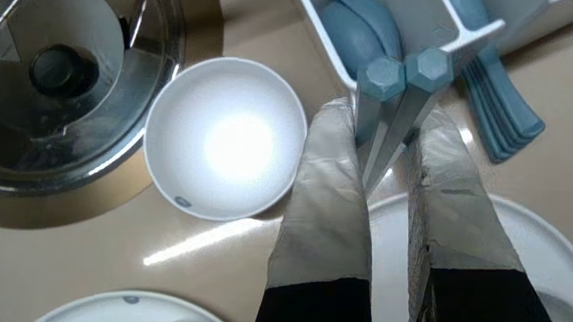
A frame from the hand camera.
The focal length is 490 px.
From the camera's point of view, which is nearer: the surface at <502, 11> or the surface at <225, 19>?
The surface at <502, 11>
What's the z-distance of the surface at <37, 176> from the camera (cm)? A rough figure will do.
Approx. 41 centimetres
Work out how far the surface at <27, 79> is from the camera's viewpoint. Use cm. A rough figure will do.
Approx. 42 centimetres
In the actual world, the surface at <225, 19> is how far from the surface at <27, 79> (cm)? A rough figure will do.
Approx. 17 centimetres
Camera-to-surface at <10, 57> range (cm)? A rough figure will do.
Approx. 43 centimetres
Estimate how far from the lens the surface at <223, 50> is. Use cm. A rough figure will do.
Approx. 41 centimetres
